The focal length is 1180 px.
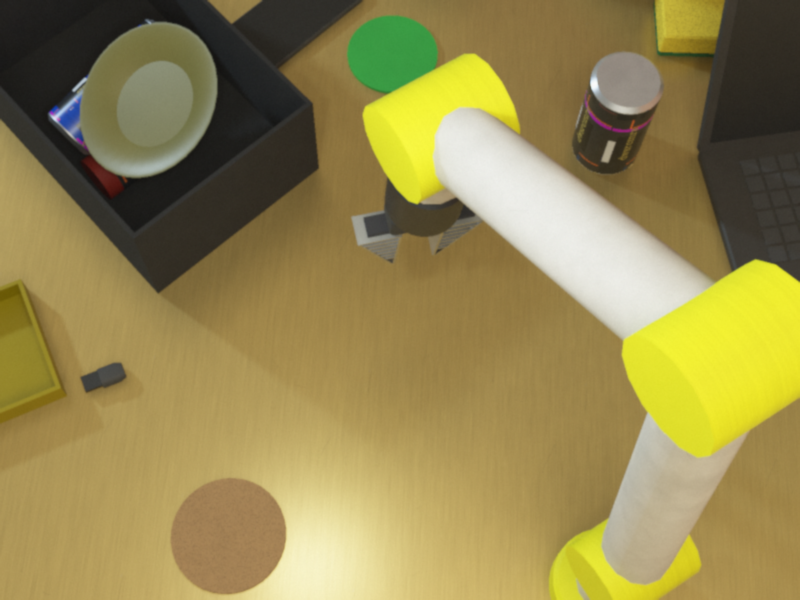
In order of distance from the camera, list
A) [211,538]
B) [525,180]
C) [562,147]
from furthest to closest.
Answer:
[562,147], [211,538], [525,180]

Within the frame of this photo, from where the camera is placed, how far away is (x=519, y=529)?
1.03m

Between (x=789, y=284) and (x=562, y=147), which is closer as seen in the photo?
(x=789, y=284)

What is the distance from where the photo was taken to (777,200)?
1.14 m

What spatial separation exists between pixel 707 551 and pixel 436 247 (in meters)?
0.36

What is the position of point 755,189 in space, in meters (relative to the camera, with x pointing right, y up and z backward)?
(0.346, 0.107, -1.143)

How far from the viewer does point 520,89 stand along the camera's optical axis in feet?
3.93

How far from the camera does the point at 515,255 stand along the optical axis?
1.13 m

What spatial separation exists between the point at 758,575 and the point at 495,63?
0.56 meters

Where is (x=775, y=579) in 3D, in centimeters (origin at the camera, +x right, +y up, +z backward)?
(32.3, -24.1, -101.3)

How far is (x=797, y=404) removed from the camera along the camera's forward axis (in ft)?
3.52

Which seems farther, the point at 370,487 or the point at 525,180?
the point at 370,487

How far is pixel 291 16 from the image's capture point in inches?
47.90

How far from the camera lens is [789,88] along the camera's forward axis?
111.7 cm

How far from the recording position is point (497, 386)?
1.08m

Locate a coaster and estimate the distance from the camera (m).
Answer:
(391, 53), 1.206 m

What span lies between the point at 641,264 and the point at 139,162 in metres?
0.59

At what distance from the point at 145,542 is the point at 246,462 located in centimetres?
11.0
